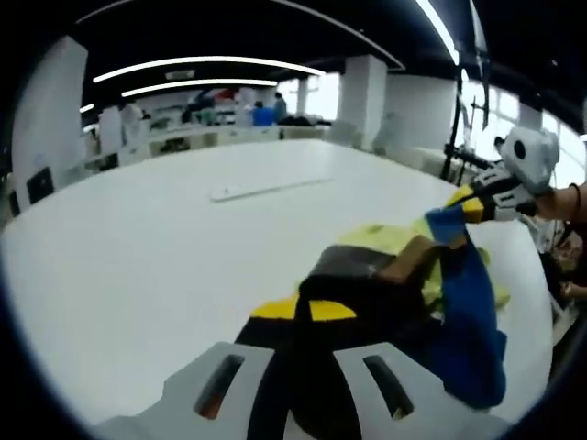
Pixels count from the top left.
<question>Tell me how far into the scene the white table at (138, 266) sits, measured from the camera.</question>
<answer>15.5 centimetres</answer>
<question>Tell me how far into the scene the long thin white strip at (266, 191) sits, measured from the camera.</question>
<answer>35.6 centimetres</answer>
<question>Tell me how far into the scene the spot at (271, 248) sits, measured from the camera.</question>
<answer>21.1 centimetres</answer>
